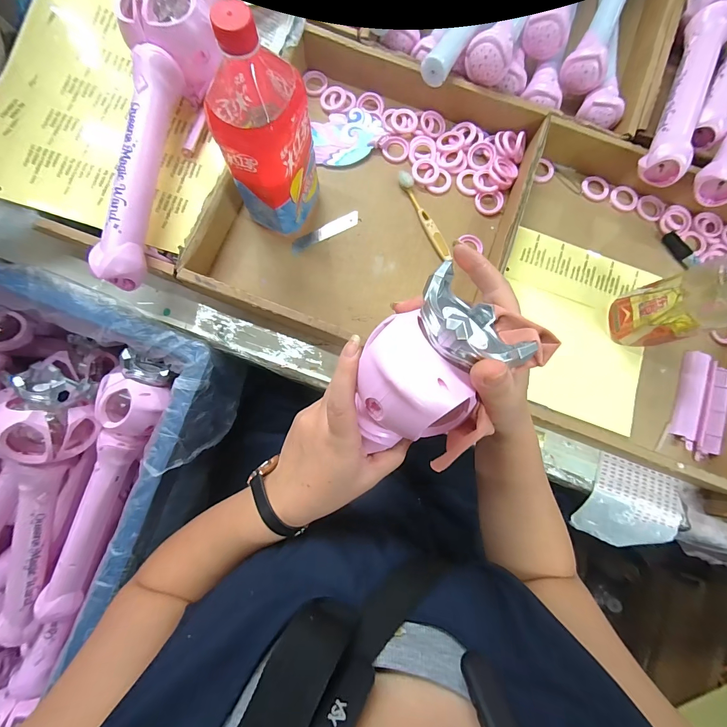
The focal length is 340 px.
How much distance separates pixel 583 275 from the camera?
0.46 meters

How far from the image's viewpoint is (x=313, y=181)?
41.4 centimetres

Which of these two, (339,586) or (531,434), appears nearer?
(339,586)

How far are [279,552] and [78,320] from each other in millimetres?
363

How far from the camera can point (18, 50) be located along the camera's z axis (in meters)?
0.39

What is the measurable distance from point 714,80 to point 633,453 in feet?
1.58

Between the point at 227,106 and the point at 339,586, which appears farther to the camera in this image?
the point at 227,106

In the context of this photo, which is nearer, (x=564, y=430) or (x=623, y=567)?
(x=564, y=430)

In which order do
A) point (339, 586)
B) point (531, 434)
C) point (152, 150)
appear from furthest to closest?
point (152, 150) > point (531, 434) > point (339, 586)

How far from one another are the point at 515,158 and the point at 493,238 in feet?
0.38

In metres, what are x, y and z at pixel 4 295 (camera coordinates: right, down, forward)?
(-0.420, -0.079, 0.402)

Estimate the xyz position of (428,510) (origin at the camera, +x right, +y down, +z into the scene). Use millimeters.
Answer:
(83, 185, 433)

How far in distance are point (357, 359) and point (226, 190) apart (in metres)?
0.33

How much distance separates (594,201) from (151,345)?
0.61 meters

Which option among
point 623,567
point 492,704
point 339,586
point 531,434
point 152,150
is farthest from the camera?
point 623,567

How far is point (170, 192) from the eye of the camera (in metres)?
0.42

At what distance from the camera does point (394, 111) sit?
48.1 centimetres

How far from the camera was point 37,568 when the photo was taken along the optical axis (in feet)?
1.45

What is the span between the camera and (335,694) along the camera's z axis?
0.568 ft

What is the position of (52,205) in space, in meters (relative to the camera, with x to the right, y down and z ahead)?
(-0.351, -0.177, 0.387)

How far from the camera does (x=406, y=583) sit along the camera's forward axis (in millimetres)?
259

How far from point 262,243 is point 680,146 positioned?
51.4 centimetres

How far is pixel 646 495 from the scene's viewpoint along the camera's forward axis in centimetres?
42.2
